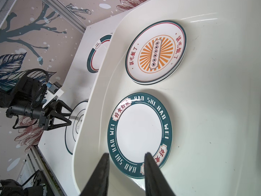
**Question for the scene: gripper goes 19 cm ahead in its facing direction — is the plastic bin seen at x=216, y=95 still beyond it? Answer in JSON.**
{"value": false}

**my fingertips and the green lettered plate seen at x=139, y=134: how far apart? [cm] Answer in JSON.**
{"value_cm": 21.5}

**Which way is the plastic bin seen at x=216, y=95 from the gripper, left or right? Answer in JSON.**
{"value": "right"}

